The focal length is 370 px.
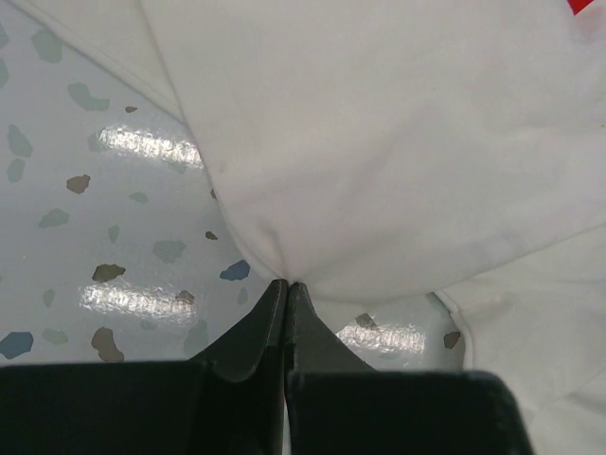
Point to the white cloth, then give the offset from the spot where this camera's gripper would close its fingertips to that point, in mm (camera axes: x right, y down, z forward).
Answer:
(379, 142), offset (44, -69, 39)

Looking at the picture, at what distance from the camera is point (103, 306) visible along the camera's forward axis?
0.177 meters

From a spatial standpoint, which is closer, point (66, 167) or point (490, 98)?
point (66, 167)

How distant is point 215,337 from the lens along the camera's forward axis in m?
0.185

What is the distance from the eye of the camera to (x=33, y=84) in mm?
169

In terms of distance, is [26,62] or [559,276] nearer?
[26,62]

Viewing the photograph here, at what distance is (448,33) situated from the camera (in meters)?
0.190

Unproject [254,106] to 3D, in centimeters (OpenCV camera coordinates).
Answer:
(-2.7, -6.1, 18.2)

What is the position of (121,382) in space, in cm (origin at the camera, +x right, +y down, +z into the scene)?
(-1.7, 1.3, 3.2)

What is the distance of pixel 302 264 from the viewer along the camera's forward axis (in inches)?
7.36

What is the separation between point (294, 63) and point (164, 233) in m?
0.106

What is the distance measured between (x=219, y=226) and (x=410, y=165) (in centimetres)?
10.2

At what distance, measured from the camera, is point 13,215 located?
0.559 ft

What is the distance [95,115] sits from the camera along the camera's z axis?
0.173 m

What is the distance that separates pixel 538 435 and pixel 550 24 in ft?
0.751

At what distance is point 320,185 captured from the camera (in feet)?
0.609
